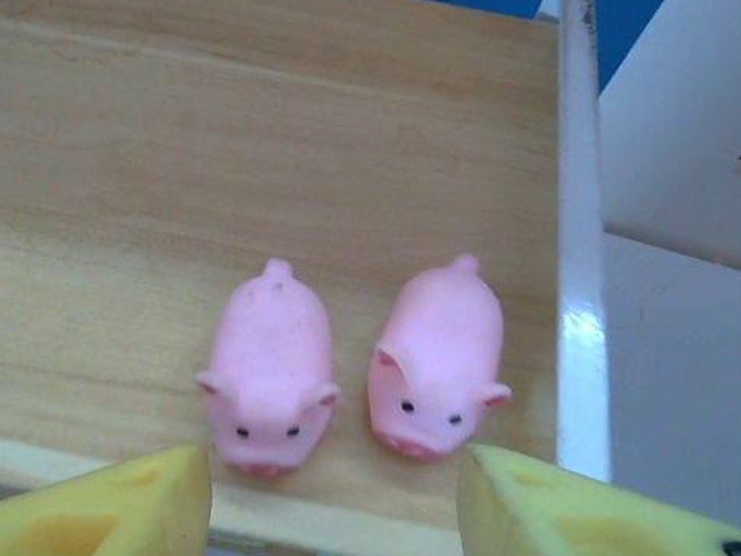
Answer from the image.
Question: What about the pink pig at x=434, y=387, within 0.03 meters of the jaw tips?
Answer: No

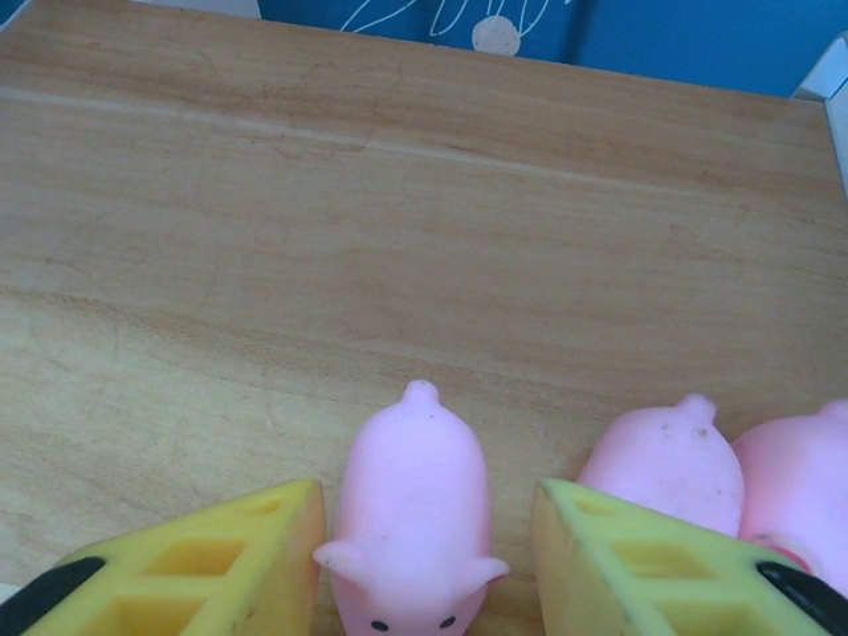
Question: What about the pink pig at x=407, y=557, within 0.025 meters of the jaw tips?
Answer: Yes

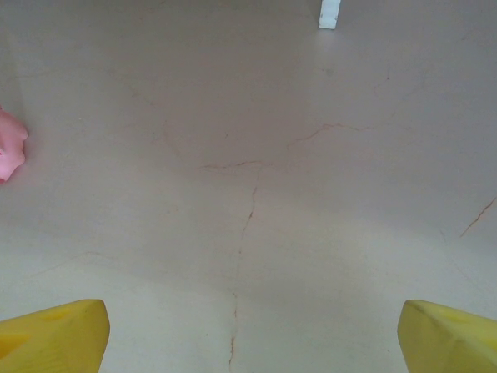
Question: What about the pink pig, within 0.1 meters of the jaw tips?
Answer: No

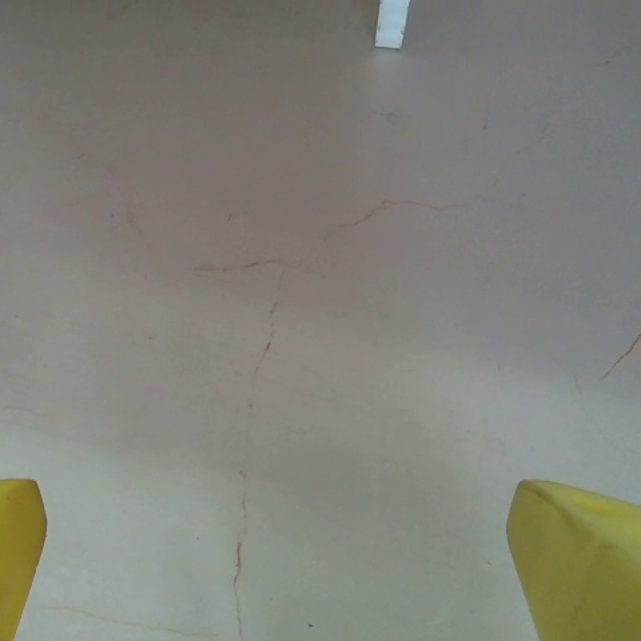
Question: What about the white shelf leg, within 0.1 meters of the jaw tips?
Answer: No

